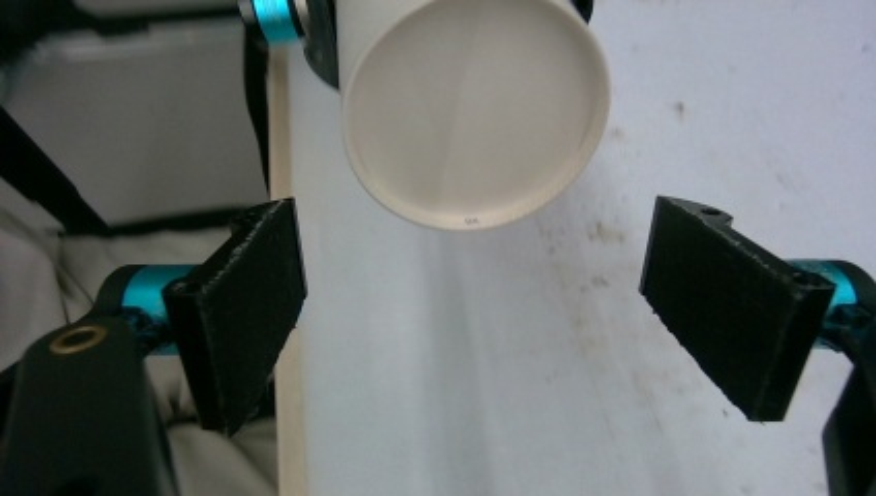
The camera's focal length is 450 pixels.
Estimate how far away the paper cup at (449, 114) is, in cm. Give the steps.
Actual size: about 6.7 cm
Edge pixels: (343, 114), (606, 114)
Size in the image = 606 - 343 = 263 px
Distance = focal length * actual size / size in the image = 450 * 6.7 / 263 = 11.5 cm
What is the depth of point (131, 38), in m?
1.27
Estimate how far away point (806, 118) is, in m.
0.29
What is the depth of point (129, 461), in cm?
4.7
